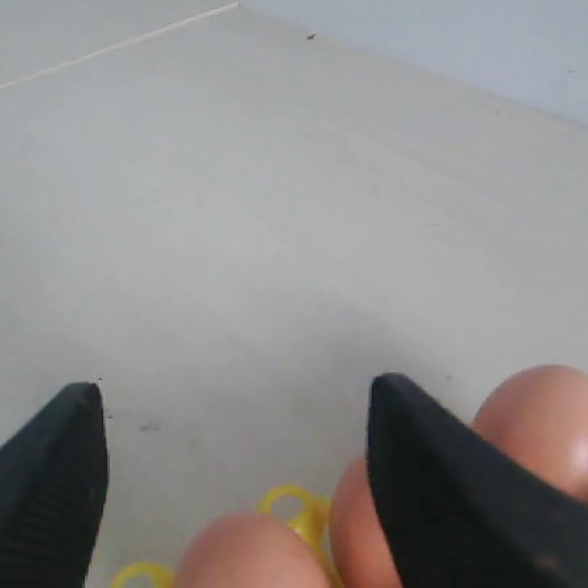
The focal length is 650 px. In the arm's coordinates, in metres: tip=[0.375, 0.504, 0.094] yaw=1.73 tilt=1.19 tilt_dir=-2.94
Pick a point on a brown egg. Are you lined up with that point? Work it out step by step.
Brown egg: pixel (551, 416)
Going straight down, the gripper lands at: (252, 560)
Error right in the picture ~ 0.085 m
Error up in the picture ~ 0.040 m
Picture right, in the arm's axes = (cos(yaw), sin(yaw)) = (cos(1.73), sin(1.73)) = (-0.159, 0.987)
Picture up, in the arm's axes = (-sin(yaw), cos(yaw)) = (-0.987, -0.159)
Move = error right * picture right + error up * picture up = 0.085 * (-0.159, 0.987) + 0.040 * (-0.987, -0.159) = (-0.053, 0.078) m
Target = tip + move = (0.375, 0.504) + (-0.053, 0.078) = (0.322, 0.582) m
Distance to move = sqrt((-0.053)**2 + 0.078**2) = 0.094 m
Lined up (within 0.02 m)? 0.094 >= 0.02, so no
